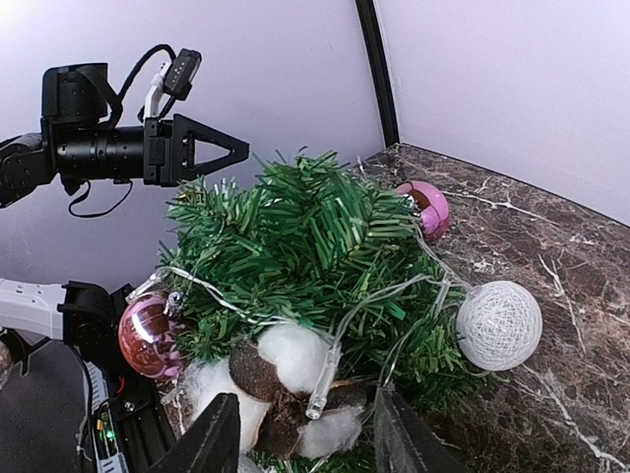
If the cotton boll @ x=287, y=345 were pushed straight away from the white textured ball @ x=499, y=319, which way would it move from the camera's view, right or left?
left
When passing the cotton boll over to the white textured ball, does the object travel rightward in the photo?
yes
A scan reads the image's pixels row by row starting from the bottom. Which does it reach first, the white textured ball or the pink bauble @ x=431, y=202?
the white textured ball
A robot ignoring depth compares the image sizes of the pink bauble and the white textured ball. Would it underestimate or overestimate the true size of the white textured ball relative to the pink bauble?
overestimate
Trimming the picture strip by strip from its top, does the white textured ball survive longer than the pink bauble?
yes
If this photo were cropped to just its right half, would most of the white cotton ornament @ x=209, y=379 survive the crop?
no
